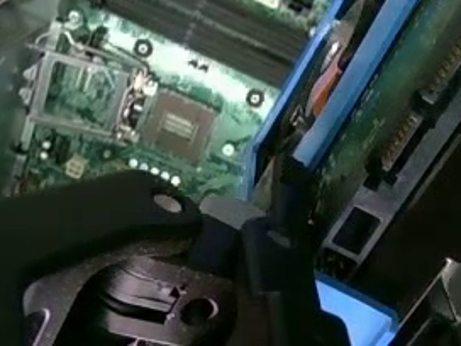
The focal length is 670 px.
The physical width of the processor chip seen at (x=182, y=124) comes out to 4.0 centimetres.
